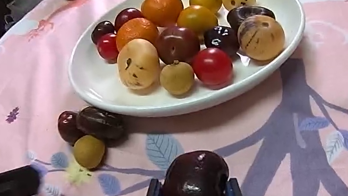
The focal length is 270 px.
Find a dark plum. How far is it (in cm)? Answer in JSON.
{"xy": [195, 192], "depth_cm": 11.3}
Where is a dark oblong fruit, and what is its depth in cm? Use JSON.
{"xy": [101, 122], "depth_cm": 20.4}
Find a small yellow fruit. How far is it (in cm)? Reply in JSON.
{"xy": [89, 151], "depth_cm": 20.2}
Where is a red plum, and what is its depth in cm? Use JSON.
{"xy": [66, 124], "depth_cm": 22.2}
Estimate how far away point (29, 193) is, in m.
0.14
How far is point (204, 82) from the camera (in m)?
0.22
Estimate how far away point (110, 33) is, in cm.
28.6
